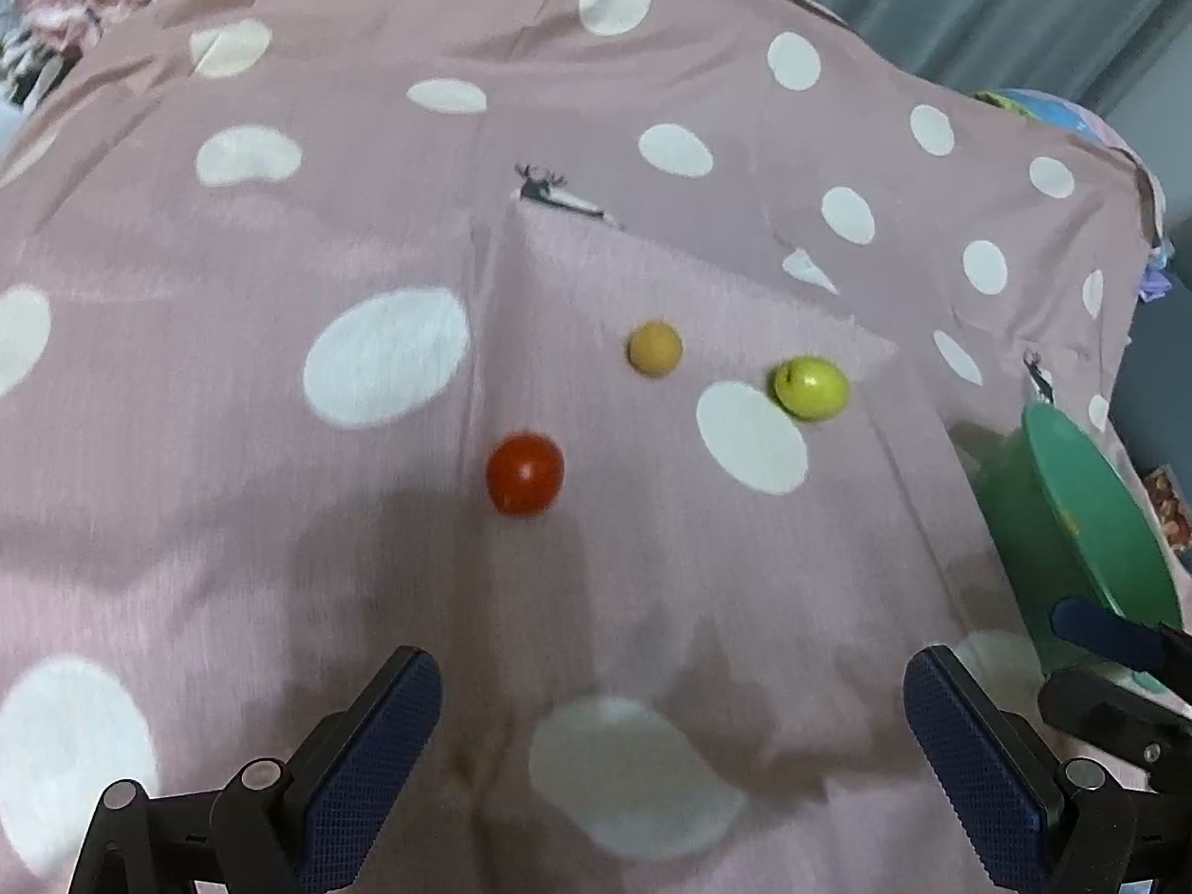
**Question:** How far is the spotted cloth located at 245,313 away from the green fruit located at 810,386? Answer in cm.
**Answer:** Approx. 27.9 cm.

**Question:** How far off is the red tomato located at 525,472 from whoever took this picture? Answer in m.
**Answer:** Approx. 0.194 m.

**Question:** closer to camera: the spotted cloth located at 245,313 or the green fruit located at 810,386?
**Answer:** The spotted cloth.

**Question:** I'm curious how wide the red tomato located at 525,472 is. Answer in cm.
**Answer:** Approx. 2.7 cm.

